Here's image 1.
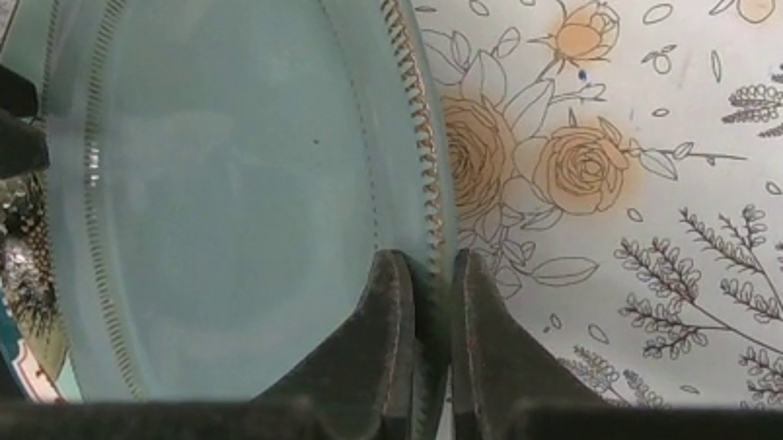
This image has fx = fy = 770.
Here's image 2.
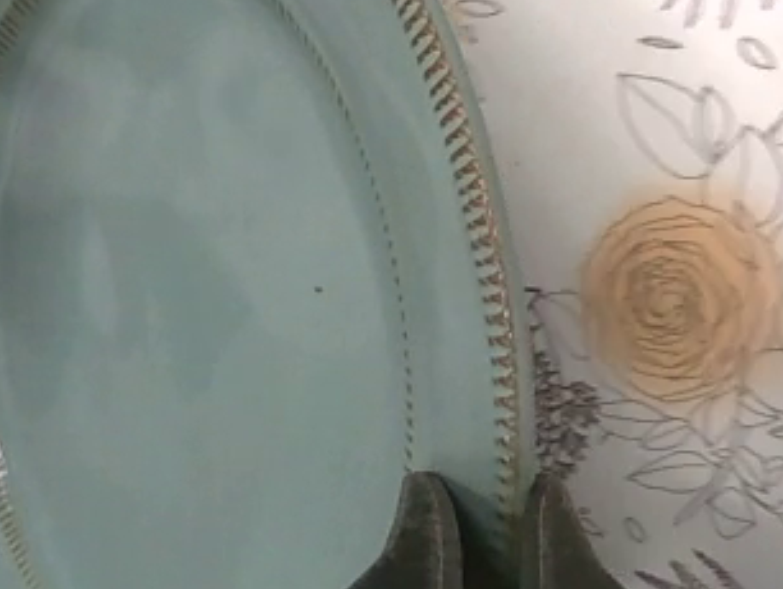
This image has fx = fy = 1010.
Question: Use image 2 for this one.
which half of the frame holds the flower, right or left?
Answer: right

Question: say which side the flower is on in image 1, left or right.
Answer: right

